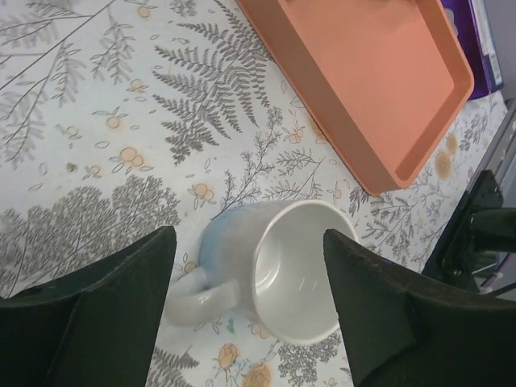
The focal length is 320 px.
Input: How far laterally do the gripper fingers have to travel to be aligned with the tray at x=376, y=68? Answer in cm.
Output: right: 14
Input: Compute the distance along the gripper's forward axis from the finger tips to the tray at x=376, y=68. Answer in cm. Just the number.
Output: 25
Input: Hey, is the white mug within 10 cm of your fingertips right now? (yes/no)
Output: Yes
